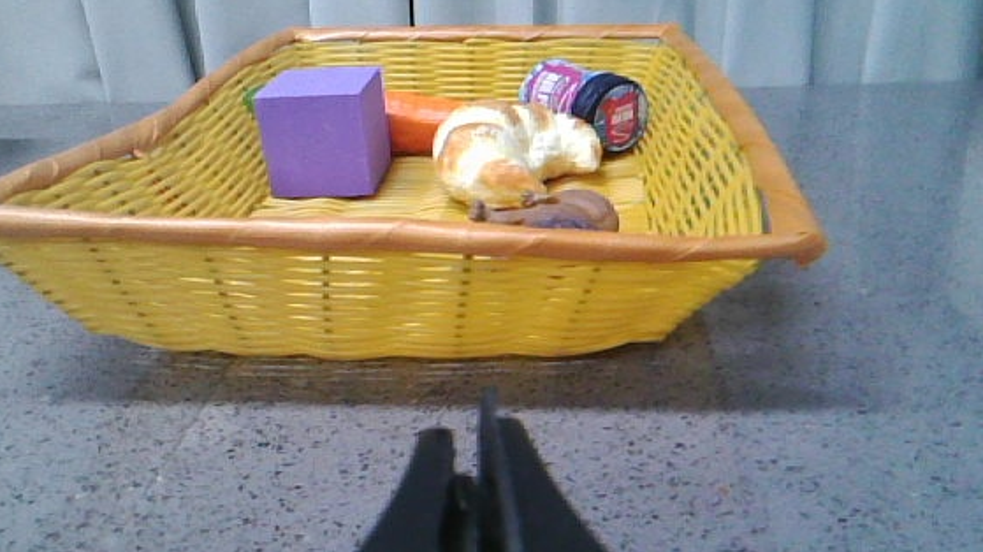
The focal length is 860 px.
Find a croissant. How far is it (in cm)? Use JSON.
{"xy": [495, 150], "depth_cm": 44.7}
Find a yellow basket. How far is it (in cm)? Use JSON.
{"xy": [152, 229], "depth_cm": 26.7}
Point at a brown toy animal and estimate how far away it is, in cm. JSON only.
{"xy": [574, 208], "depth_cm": 36.6}
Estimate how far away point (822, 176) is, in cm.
51.4
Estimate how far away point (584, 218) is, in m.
0.35
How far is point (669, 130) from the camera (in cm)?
48.2
